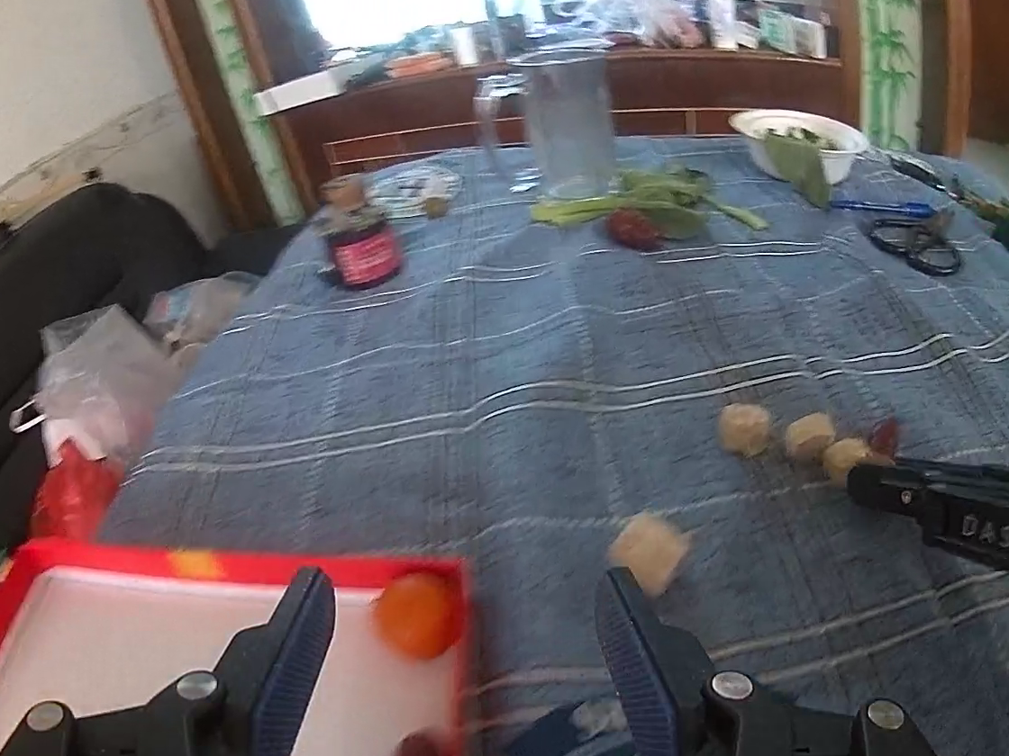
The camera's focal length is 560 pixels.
**Question:** After exchanging the two side halves of this picture, would the left half contain the part of the white bowl at pixel (752, 122)?
**Answer:** yes

**Question:** The red-rimmed white tray at pixel (87, 626) would end up on which side, left or right, if the picture were turned through 360°?
**Answer:** left

